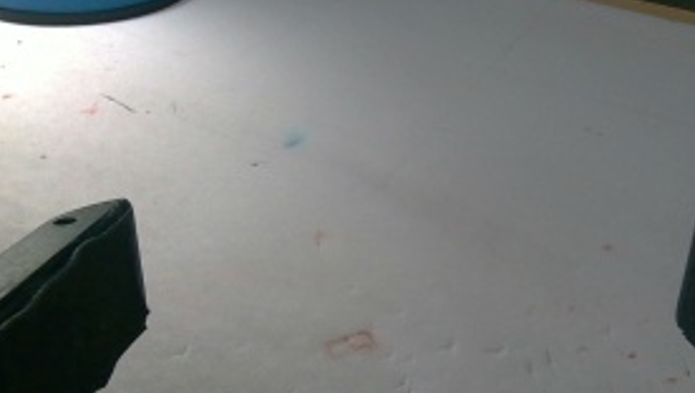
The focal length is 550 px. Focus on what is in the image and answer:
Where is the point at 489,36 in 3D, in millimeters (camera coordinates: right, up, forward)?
(88, 98, 335)

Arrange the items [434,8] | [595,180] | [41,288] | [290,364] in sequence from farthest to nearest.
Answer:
[434,8], [595,180], [290,364], [41,288]

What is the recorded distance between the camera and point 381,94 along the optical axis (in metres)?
0.273

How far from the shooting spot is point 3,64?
280mm

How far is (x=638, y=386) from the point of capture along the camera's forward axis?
148 mm

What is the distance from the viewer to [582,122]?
26.0 cm

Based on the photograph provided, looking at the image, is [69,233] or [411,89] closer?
[69,233]

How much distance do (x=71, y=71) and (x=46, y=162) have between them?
79 millimetres

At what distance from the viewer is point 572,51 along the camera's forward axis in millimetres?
325

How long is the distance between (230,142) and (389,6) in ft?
0.610

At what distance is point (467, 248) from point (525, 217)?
0.099 ft

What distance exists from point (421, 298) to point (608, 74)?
206 millimetres

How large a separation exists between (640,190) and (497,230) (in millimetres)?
71

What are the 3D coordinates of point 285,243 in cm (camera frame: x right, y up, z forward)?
(-2.1, -1.6, 18.8)

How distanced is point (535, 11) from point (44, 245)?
1.213ft

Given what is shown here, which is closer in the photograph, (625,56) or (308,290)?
(308,290)

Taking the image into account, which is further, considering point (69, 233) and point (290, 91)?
point (290, 91)

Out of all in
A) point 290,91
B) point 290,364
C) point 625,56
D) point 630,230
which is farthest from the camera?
point 625,56

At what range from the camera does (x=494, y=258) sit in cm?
18.6

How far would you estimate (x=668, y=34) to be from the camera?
35.2 centimetres

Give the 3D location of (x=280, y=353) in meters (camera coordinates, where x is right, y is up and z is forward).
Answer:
(-0.018, -0.044, 0.153)

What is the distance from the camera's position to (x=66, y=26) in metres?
0.320

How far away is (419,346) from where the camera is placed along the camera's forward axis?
15.6cm
